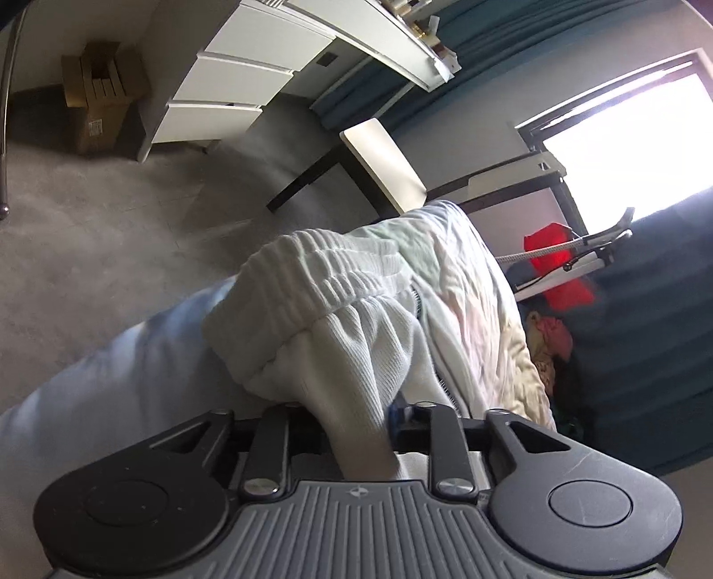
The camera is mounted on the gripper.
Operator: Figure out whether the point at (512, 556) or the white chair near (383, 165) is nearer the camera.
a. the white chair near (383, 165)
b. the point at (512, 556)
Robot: b
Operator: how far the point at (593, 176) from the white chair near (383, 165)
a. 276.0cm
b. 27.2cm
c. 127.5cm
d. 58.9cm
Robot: c
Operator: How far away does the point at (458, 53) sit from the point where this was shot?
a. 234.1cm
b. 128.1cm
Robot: b
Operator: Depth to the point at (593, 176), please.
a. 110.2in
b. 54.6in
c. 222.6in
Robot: b
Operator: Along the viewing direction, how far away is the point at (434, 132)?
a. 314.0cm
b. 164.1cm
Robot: b
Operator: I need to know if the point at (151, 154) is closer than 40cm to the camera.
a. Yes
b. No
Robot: b
